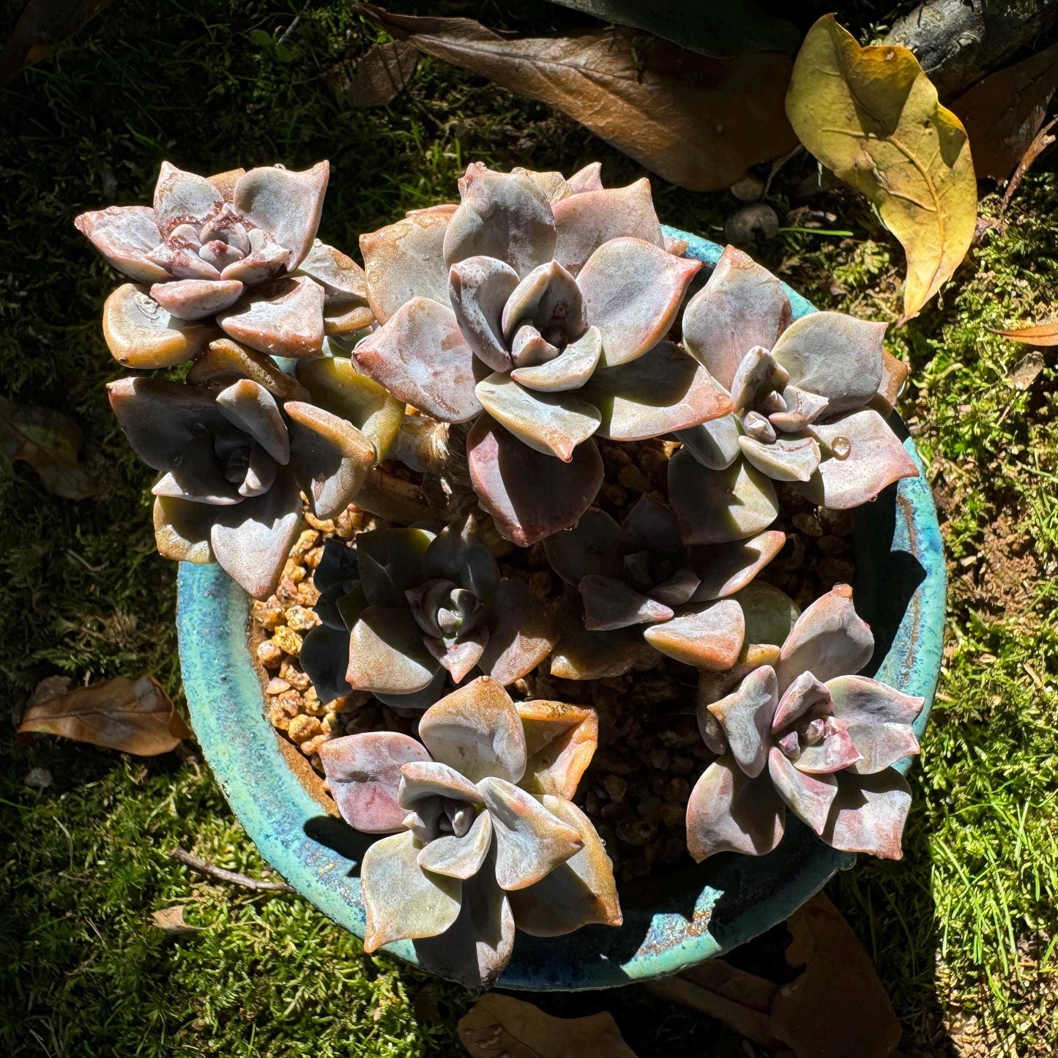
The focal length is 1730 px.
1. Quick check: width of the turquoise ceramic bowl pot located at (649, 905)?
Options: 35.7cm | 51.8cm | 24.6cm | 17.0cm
17.0cm
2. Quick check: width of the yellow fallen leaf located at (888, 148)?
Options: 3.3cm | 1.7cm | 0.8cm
3.3cm
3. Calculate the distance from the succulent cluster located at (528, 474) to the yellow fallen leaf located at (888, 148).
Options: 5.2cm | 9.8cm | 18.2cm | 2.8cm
18.2cm
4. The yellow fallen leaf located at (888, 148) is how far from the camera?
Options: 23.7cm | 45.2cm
45.2cm
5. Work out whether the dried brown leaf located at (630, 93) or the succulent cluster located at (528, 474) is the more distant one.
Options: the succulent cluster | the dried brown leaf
the dried brown leaf
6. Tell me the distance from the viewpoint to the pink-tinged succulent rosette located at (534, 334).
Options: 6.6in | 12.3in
12.3in
